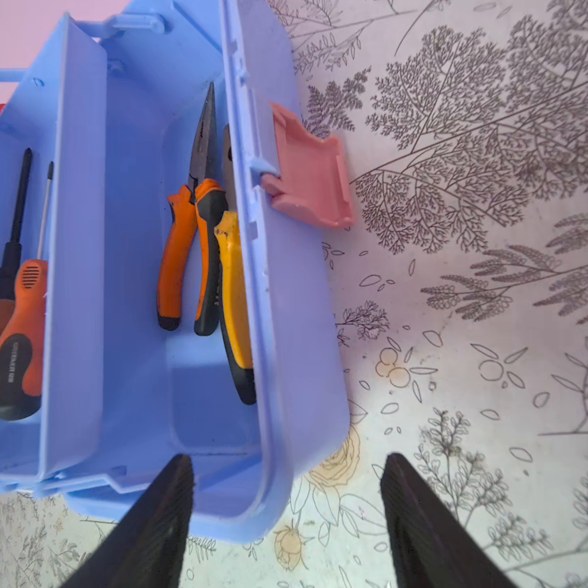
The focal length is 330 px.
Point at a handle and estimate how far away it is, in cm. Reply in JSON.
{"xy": [183, 229], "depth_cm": 23.0}
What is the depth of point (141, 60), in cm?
22.8
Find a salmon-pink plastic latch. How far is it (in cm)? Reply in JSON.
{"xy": [310, 192], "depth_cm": 15.5}
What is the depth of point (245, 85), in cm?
13.1
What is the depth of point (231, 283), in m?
0.175
